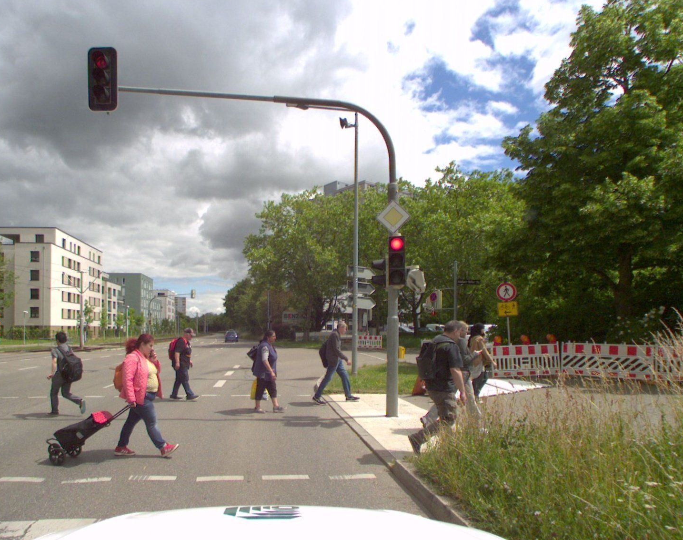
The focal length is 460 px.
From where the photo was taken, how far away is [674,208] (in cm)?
1458

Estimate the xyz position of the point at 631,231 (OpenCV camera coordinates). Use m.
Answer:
(7.40, -0.86, 14.10)

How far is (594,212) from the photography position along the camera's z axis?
14.3m

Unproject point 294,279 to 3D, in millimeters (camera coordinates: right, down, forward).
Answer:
(-5554, 1077, 51454)

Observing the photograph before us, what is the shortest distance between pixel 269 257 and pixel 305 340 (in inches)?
371

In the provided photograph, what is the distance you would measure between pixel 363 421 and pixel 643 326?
11.7 metres

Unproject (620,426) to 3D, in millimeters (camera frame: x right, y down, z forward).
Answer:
(2023, 1173, 3772)

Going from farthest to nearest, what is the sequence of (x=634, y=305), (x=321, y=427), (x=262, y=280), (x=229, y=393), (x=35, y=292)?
(x=35, y=292) → (x=262, y=280) → (x=634, y=305) → (x=229, y=393) → (x=321, y=427)

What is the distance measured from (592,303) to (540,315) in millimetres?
2078

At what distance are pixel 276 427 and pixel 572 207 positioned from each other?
1259 centimetres

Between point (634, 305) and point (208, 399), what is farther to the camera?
point (634, 305)

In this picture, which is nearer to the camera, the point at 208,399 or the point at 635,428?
the point at 635,428

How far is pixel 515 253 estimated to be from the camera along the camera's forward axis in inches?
667

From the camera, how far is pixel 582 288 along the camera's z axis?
60.9 ft

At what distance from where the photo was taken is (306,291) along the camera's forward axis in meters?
46.9

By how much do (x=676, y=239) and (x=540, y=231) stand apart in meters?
4.60

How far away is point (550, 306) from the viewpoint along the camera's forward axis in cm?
2076

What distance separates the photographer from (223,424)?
7.11 metres

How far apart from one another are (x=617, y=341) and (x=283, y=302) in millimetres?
45279

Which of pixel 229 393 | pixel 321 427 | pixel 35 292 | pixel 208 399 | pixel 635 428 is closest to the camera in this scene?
pixel 635 428

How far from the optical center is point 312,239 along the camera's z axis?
43.0m

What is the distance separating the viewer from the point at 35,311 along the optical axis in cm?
6378

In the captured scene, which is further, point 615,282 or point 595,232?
point 615,282
